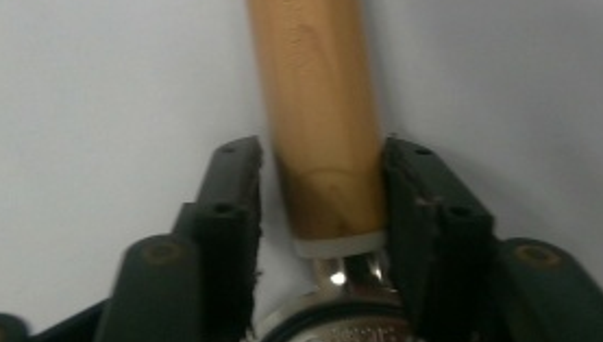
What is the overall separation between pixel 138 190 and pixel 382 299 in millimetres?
66

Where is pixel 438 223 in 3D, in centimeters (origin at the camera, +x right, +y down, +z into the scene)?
(2.1, 0.8, 7.3)

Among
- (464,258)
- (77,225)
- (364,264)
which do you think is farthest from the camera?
(77,225)

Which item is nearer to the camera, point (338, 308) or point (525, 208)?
point (338, 308)

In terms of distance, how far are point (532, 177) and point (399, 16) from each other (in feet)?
0.16

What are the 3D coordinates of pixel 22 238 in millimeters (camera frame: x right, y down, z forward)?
(-75, 18, 122)

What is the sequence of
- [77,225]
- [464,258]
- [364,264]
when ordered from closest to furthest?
[464,258] < [364,264] < [77,225]

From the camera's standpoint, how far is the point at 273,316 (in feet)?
0.30

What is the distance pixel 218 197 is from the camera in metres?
0.08

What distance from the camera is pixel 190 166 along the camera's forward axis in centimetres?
11.7

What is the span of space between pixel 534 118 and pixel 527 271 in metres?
0.05

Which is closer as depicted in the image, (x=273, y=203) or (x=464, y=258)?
(x=464, y=258)

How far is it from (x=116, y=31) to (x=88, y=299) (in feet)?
0.23

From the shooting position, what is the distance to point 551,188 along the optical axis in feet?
0.36

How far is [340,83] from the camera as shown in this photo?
0.09 metres

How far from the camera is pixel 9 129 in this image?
0.12 meters

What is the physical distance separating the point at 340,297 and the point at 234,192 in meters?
0.03

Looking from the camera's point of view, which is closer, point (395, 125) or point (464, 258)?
point (464, 258)

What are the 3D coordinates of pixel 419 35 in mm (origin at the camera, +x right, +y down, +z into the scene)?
(27, -31, 109)

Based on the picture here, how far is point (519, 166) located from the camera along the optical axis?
0.11m

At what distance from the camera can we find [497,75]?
10.9 cm

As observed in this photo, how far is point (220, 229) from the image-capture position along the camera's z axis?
0.235 ft

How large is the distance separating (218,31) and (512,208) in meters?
0.08
